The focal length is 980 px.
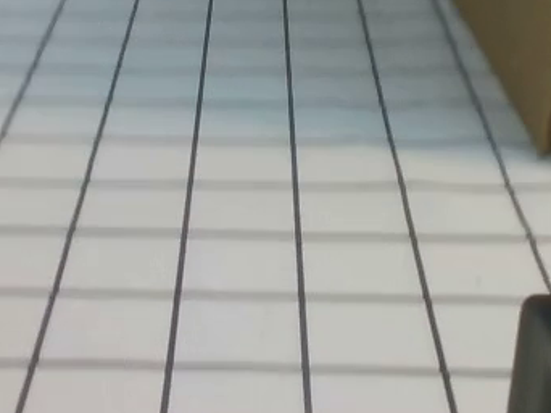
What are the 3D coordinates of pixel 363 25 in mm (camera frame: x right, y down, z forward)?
(53, -109, 589)

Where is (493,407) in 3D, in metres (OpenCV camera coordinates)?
(0.072, 0.066, 0.332)

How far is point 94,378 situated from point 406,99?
24.5 centimetres

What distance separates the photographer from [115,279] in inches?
15.09

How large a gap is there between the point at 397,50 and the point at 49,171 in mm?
219

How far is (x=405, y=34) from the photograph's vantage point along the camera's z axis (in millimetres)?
578

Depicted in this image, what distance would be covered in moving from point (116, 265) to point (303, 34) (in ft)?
0.783

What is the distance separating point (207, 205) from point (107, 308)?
0.078m

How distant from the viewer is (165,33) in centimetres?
57.8

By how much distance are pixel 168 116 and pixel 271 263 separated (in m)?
0.131

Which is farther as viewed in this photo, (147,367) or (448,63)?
(448,63)

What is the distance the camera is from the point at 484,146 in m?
0.472

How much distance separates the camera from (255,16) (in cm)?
59.9

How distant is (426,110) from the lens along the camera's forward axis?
0.502 metres

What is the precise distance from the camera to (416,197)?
43.5 cm

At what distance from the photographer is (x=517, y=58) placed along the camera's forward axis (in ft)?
1.620

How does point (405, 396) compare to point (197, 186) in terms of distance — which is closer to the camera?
point (405, 396)

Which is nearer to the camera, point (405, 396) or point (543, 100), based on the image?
point (405, 396)

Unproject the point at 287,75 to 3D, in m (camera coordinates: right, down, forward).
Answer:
(0.007, -0.072, 0.534)

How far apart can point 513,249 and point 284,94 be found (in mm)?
163

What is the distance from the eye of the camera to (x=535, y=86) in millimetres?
471
